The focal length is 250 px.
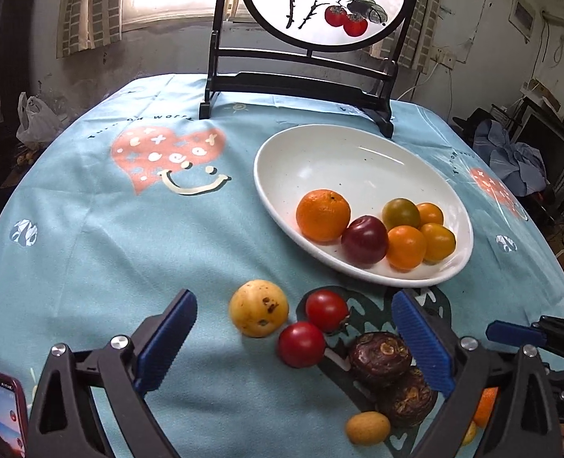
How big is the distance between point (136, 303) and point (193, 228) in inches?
3.33

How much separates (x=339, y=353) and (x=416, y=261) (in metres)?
0.100

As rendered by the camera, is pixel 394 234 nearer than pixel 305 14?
Yes

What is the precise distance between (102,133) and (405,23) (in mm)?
559

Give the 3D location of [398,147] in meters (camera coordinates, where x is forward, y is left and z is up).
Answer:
(0.325, -0.171, 0.121)

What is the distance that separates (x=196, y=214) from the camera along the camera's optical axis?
223 millimetres

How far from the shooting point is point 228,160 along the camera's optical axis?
0.285 m

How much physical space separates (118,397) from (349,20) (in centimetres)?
51.3

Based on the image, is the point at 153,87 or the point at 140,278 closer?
the point at 140,278

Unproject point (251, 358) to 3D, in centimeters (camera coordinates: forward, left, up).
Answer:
(14.9, 2.1, -8.6)

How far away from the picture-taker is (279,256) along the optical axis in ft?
0.680

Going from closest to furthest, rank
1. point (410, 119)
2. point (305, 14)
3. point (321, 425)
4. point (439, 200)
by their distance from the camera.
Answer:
point (321, 425), point (439, 200), point (305, 14), point (410, 119)

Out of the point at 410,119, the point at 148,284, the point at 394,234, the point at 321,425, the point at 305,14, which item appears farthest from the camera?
the point at 410,119

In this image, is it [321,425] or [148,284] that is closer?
[321,425]

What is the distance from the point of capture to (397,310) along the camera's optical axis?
10.4 centimetres

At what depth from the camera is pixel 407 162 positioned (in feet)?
1.048

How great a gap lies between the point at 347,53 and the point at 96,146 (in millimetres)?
1038

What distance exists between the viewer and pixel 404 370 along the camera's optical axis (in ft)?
0.418

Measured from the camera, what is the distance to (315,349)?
14.1 cm

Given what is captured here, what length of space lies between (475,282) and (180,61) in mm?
1173

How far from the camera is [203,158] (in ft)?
0.926

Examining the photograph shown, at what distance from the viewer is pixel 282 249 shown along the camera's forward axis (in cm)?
21.2

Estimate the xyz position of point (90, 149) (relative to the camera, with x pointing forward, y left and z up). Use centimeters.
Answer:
(24.5, 25.5, 10.1)
